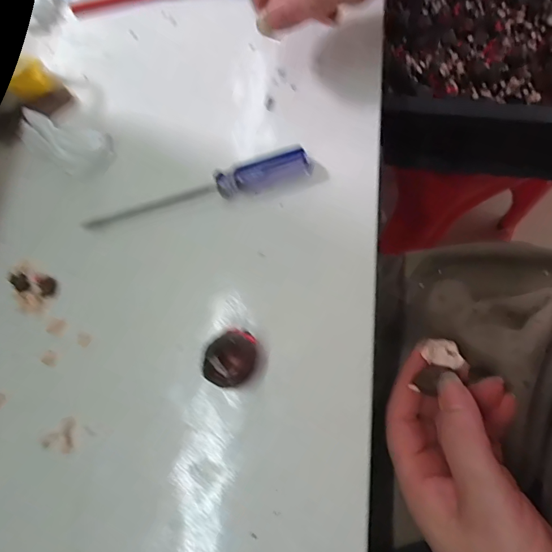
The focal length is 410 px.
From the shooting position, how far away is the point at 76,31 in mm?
273

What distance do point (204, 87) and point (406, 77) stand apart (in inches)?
15.04

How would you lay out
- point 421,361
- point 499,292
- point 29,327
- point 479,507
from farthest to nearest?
point 499,292 > point 421,361 > point 29,327 > point 479,507

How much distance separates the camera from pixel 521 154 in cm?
49.8

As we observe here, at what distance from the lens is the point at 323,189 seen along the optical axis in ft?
0.745

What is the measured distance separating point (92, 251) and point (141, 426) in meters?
0.098

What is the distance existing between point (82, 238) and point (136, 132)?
0.073m

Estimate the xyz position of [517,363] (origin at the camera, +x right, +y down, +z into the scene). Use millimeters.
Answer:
(158, 58, 267)

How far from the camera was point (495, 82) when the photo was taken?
1.767 ft

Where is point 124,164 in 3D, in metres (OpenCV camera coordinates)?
(-0.089, -0.066, 0.240)

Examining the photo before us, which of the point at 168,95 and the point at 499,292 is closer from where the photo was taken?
the point at 168,95

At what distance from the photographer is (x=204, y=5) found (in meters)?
0.266

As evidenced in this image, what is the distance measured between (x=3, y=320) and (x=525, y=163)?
0.571 metres

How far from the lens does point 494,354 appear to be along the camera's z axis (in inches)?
10.66

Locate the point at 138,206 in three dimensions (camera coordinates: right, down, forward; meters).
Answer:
(-0.077, -0.039, 0.230)

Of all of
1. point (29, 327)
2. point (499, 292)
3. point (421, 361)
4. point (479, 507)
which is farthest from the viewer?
point (499, 292)

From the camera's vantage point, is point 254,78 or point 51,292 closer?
point 51,292

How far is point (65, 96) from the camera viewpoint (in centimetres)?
25.5

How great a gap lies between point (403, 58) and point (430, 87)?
5.3 centimetres

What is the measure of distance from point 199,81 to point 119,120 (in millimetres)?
55

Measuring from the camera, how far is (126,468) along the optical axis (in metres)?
0.191

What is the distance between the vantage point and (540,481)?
24.3cm

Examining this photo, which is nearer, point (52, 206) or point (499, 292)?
point (52, 206)
